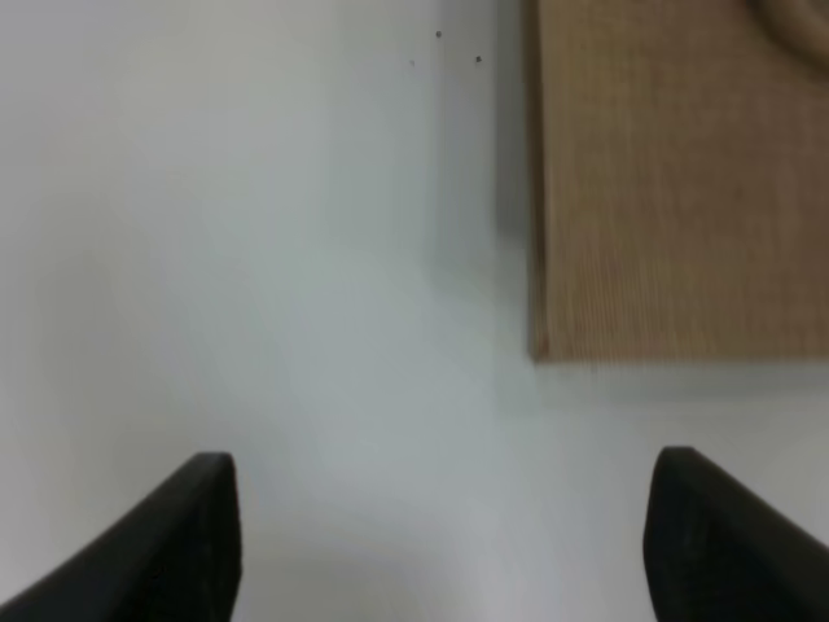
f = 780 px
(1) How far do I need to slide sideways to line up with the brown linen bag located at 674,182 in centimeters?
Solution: right: 11 cm
